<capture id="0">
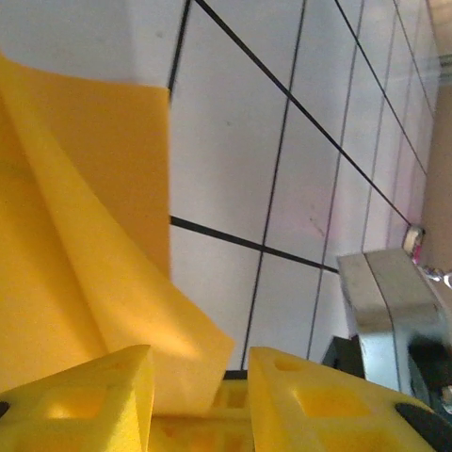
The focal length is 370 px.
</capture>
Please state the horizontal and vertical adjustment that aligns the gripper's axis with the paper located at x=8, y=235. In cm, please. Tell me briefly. I'd say 5.8 cm left and 2.0 cm up.
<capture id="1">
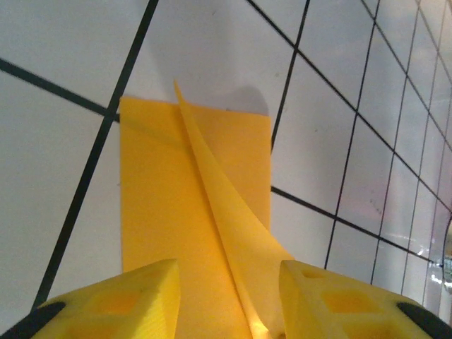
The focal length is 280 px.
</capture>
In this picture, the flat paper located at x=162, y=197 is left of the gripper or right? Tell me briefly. Should be left.
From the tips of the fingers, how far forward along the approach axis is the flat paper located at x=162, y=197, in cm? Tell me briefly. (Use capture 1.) 4.6 cm from the fingertips.
